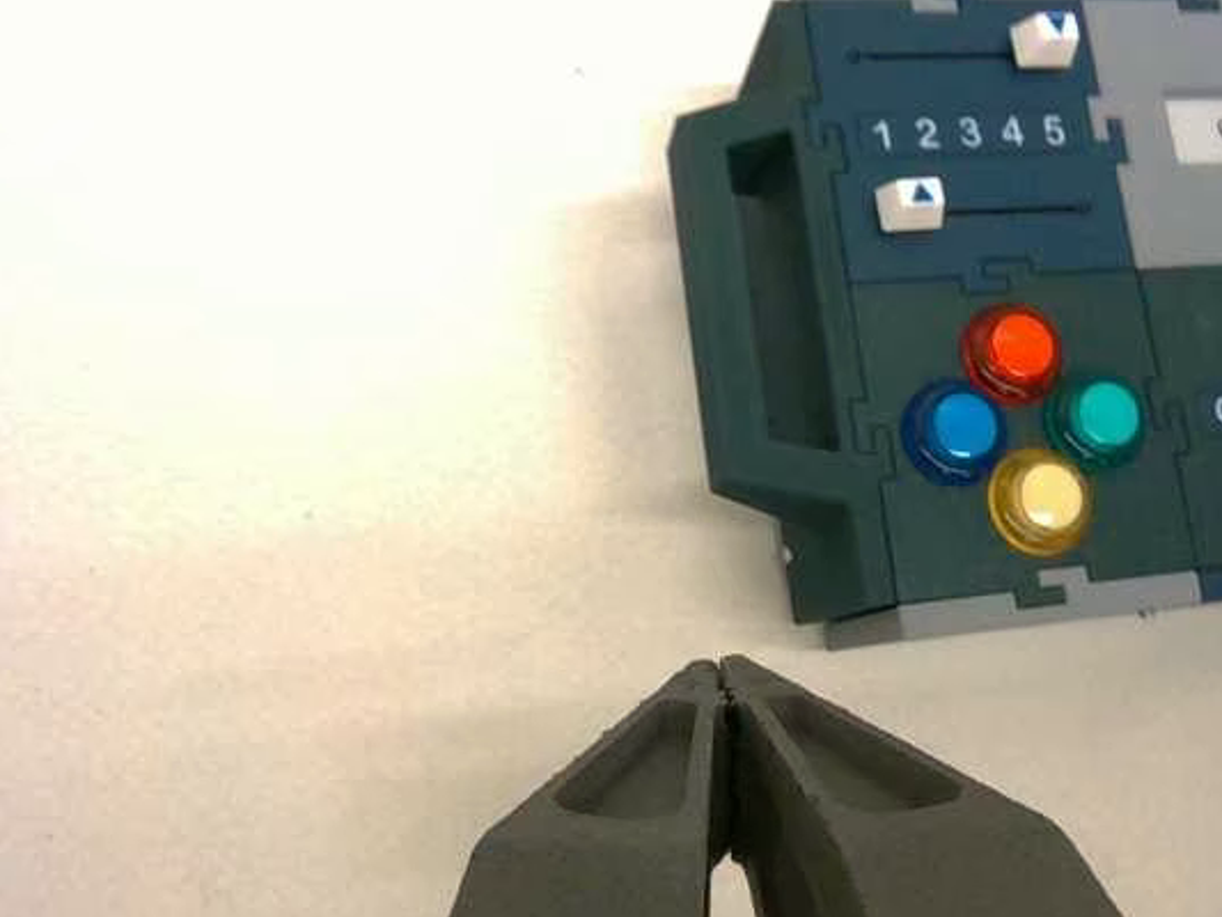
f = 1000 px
Would a gripper entering from the right border of the photo reach the yellow button at (1039, 489) sooner than one entering from the left border? Yes
Were the red button at (1012, 351) exchanged with an item placed at the very middle of the picture, in which direction, right or left, would the item be carried? Right
